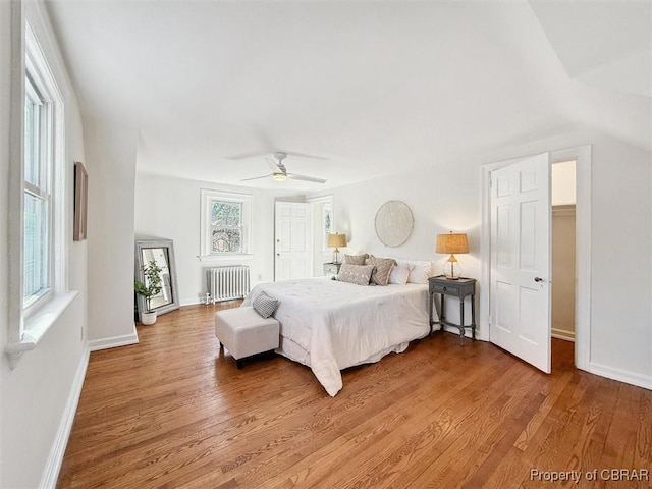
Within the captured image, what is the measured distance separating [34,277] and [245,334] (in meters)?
1.57

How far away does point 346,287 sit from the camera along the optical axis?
3.66 meters

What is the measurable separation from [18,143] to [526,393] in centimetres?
340

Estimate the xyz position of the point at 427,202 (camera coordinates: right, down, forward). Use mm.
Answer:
(1469, -613, 4145)

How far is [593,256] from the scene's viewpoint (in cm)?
269

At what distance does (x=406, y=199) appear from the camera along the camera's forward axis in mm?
4418

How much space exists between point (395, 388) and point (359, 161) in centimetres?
281

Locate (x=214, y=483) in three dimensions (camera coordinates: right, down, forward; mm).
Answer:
(-574, 1229, 1472)

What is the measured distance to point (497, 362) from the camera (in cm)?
290

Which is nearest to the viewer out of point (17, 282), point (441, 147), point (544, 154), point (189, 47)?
point (17, 282)

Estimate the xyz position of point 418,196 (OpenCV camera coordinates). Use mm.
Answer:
(1375, -722, 4266)

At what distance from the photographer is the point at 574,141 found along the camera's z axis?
282 cm

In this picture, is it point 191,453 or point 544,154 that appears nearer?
point 191,453

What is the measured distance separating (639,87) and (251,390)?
3.07 meters

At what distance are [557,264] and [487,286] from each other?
1106 millimetres

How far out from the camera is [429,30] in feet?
4.89

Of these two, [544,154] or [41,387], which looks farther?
[544,154]

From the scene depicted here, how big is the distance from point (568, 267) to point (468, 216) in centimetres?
140

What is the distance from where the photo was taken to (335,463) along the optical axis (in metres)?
1.61

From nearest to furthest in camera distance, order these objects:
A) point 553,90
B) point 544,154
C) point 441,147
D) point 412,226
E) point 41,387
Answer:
point 41,387 → point 553,90 → point 544,154 → point 441,147 → point 412,226

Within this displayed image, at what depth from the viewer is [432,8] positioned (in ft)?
4.45

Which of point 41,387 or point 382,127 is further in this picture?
point 382,127

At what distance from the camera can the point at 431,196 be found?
4098 mm
